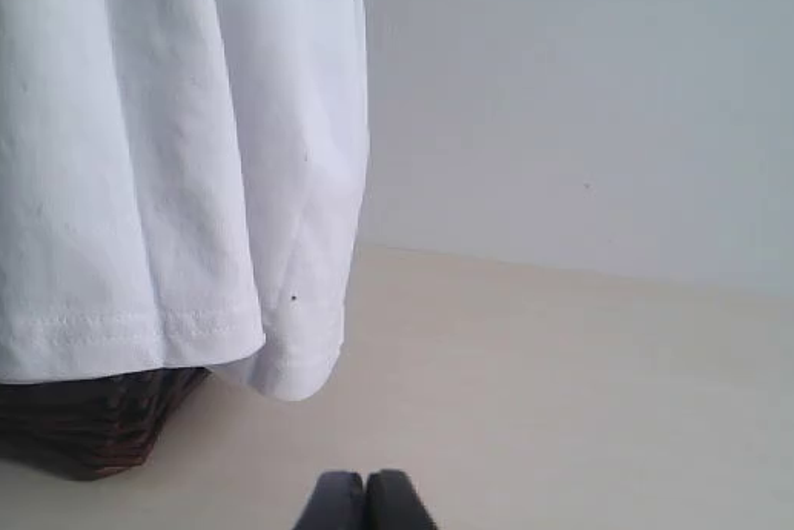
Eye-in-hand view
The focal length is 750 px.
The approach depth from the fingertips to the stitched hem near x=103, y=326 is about 0.129 m.
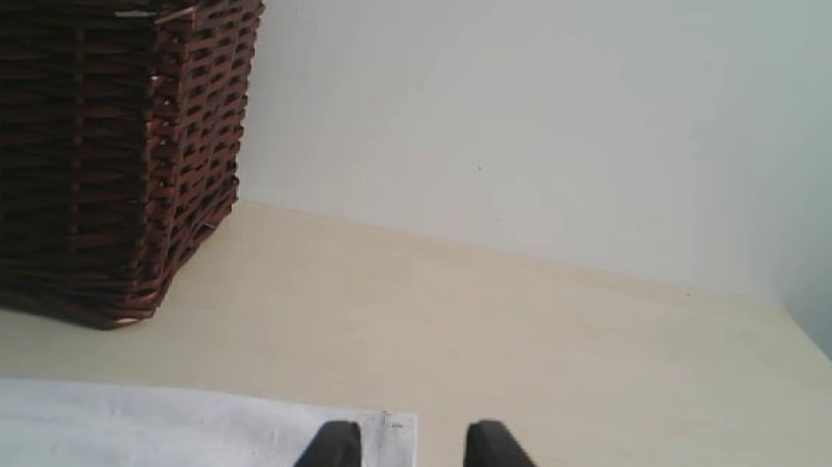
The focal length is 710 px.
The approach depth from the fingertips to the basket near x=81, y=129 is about 0.304 m.
